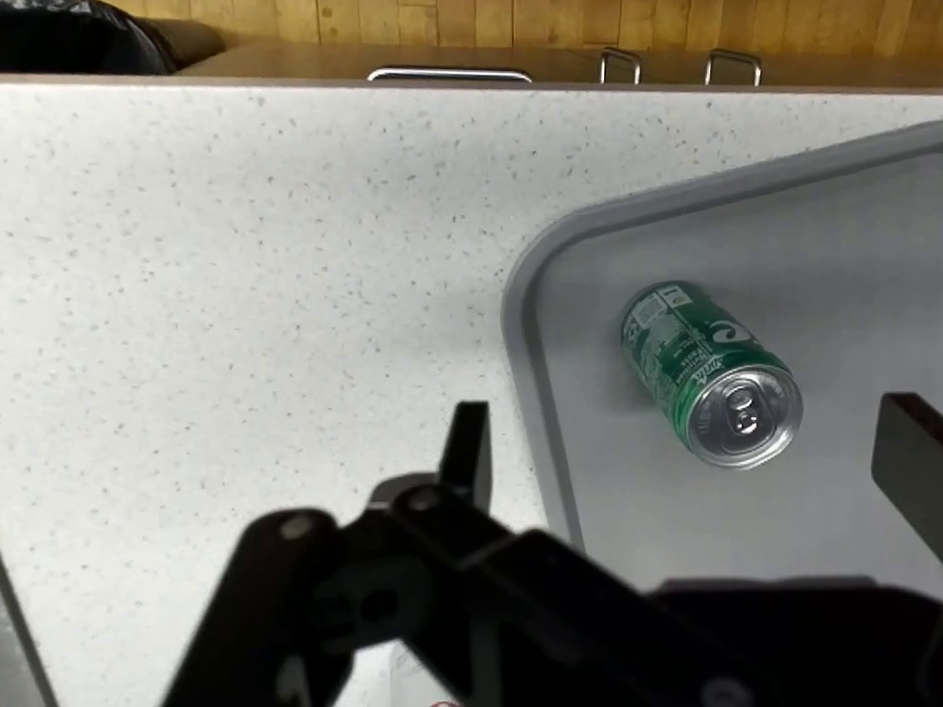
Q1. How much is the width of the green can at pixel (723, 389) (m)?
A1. 0.054 meters

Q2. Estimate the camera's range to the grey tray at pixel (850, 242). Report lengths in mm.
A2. 408 millimeters

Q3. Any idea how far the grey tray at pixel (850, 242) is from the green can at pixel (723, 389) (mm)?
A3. 161 millimeters

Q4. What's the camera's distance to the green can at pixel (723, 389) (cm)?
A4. 30.6 centimeters

